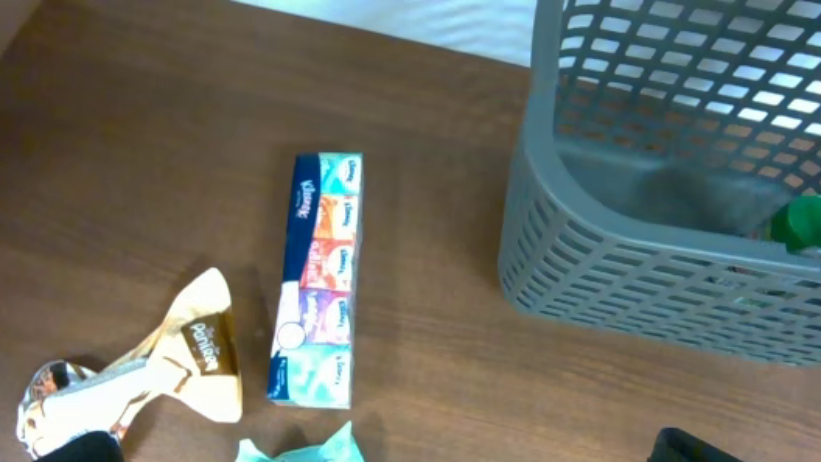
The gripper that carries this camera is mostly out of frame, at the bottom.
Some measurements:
I need to center on the tissue pack at (x=313, y=336). Shift left or right?
left
The tissue pack at (x=313, y=336) — depth in cm?
47.0 cm
